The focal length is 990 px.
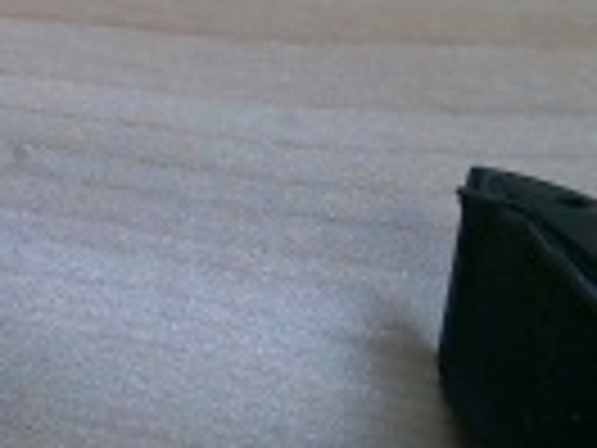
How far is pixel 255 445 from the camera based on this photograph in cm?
10.5

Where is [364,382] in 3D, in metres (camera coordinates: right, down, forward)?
(0.006, 0.017, 0.110)

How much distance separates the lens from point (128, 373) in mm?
105

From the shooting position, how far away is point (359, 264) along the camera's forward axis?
11.7 centimetres

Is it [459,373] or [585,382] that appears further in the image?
[459,373]

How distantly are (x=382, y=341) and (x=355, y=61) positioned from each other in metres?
0.038

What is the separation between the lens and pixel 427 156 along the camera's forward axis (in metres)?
0.126

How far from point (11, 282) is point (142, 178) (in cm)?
2.0

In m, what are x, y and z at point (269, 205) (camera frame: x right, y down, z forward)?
(-0.004, -0.002, 0.118)

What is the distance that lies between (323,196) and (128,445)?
0.125ft

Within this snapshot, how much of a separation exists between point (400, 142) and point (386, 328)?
2.5 centimetres

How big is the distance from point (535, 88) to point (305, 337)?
0.047m

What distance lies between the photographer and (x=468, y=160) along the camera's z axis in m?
0.127

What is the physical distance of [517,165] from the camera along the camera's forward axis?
128mm

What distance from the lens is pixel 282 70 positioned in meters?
0.128

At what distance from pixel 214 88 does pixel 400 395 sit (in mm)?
43

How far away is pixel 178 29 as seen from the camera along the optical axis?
0.128 meters

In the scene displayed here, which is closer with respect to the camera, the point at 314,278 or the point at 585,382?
the point at 585,382

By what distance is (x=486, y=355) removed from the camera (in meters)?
0.091

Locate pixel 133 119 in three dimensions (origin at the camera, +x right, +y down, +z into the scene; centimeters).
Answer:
(-2.0, -1.3, 12.0)
